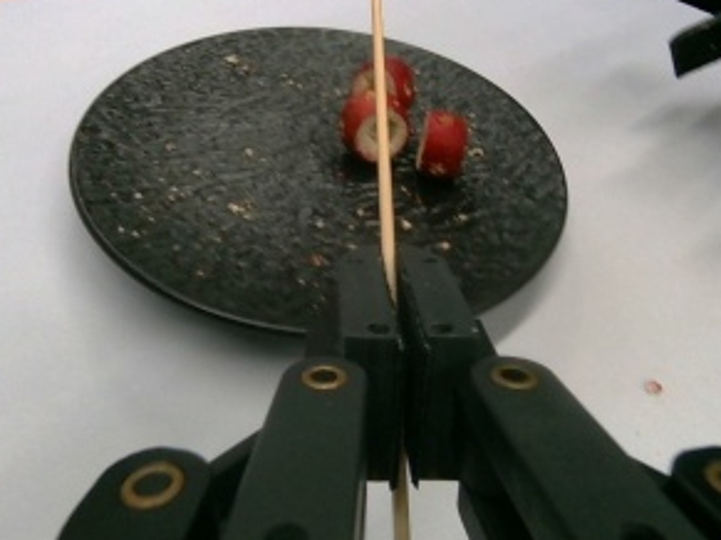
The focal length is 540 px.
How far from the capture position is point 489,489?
0.234 feet

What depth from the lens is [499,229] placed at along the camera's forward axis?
0.219m

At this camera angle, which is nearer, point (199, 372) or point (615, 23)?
point (199, 372)

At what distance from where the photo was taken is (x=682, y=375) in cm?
20.3

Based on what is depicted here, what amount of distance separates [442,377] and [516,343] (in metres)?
0.135

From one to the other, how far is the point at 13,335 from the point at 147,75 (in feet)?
0.454

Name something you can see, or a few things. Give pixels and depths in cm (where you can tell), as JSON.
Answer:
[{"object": "round black plate", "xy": [179, 187], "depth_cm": 21.6}, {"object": "thin wooden skewer", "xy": [380, 122]}]

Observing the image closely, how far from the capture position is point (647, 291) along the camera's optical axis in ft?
0.755

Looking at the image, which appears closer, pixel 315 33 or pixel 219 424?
pixel 219 424

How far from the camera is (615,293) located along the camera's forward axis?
22.7 centimetres

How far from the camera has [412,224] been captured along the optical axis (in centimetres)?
22.3

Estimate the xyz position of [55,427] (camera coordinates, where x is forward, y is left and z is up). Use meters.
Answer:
(0.159, 0.093, -0.048)

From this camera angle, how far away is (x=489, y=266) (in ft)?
0.659

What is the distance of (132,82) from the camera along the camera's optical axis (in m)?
0.244

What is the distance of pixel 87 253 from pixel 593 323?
199 millimetres

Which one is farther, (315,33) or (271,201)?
(315,33)

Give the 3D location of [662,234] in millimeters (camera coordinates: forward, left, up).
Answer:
(256, -140, 17)
